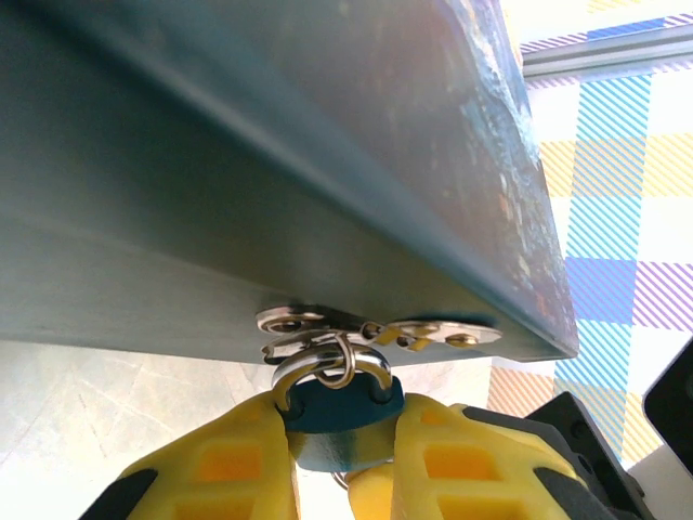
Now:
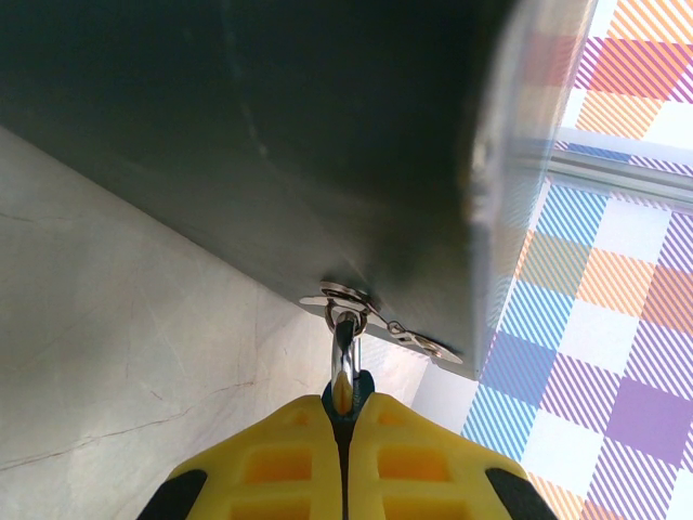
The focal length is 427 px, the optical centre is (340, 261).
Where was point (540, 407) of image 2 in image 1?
[634, 324]
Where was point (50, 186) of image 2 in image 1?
out of view
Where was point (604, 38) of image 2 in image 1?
out of view
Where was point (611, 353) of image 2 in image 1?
out of view
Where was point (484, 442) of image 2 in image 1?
[582, 374]
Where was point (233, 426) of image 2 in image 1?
hidden
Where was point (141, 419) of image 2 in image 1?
hidden
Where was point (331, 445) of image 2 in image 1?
on the gripper
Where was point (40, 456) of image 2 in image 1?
out of view
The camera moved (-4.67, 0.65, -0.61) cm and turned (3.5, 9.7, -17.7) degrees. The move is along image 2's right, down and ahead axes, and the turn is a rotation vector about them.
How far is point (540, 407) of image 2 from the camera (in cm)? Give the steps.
Same point in image 1: (634, 324)
Lens distortion: small
Without the rotation = (634, 324) rotated by (-3.5, -9.7, 17.7) degrees = (509, 414)
Shift in x = 509 − 540 = -31 px
Pixels from centre = 509 − 340 = 169 px
Depth = (focal length × move right − pixels from centre × move ahead) / shift = (427 × (-4.67) − 169 × (-0.61)) / (-31) = (-1994.09 − (-103.09)) / (-31) = -1891 / (-31) = 61.0 cm
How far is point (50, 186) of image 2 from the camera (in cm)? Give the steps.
Same point in image 1: out of view, so can't triangulate
Depth ≈ 7.9 cm
